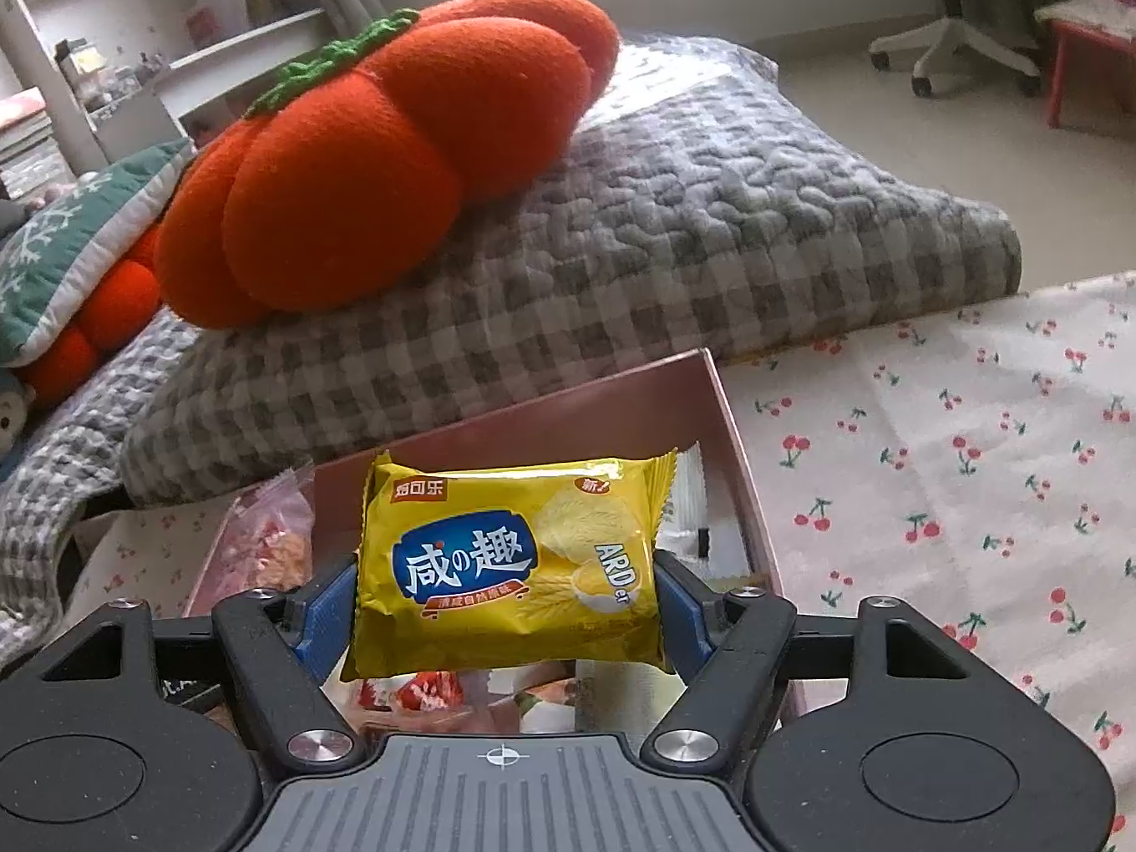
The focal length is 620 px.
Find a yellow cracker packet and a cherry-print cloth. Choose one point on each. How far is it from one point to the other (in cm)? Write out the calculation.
Yellow cracker packet: at (509, 566), depth ≈ 12.2 cm
Cherry-print cloth: at (973, 464), depth ≈ 19.5 cm
Offset across the image ≈ 18.4 cm
Depth offset = 19.5 − 12.2 = 7.3 cm
Total distance = √(offset across the image² + depth offset²) = √(18.4² + 7.3²) = 19.8 cm
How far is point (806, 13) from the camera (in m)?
1.556
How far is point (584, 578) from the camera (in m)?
0.119
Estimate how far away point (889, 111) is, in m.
1.170
